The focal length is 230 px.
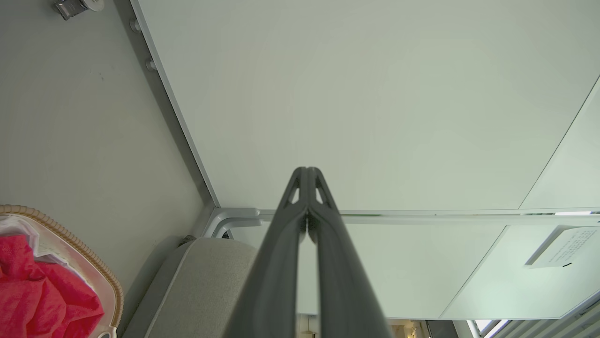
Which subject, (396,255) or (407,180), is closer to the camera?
(407,180)

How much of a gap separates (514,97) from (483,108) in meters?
0.07

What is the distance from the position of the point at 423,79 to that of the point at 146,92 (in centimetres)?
70.1

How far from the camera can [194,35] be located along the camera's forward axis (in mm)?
515

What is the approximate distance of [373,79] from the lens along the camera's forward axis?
1.773ft

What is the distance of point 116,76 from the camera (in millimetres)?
516

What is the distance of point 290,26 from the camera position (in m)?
0.49

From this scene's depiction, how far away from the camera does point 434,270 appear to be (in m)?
1.00

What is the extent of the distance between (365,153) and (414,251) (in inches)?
21.47

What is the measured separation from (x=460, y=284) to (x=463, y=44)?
1087 millimetres

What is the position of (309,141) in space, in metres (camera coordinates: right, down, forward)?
(0.028, -0.060, 0.673)

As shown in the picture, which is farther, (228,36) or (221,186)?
(221,186)

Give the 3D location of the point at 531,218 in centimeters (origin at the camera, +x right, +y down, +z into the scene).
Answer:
(79.6, 19.5, 75.9)

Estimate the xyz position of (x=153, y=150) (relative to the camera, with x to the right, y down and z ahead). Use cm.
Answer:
(-40.9, -3.2, 63.8)

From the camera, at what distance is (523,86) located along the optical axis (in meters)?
0.50

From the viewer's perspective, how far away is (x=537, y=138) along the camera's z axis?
0.58 meters

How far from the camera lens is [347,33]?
0.49 meters

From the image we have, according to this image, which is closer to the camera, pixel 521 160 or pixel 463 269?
pixel 521 160

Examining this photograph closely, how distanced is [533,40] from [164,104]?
3.007 ft

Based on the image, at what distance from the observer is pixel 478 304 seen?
3.828ft

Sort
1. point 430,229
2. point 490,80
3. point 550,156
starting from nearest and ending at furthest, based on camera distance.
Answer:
point 490,80 → point 550,156 → point 430,229

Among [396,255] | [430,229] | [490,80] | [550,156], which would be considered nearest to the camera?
[490,80]

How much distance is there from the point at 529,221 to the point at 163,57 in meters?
1.24
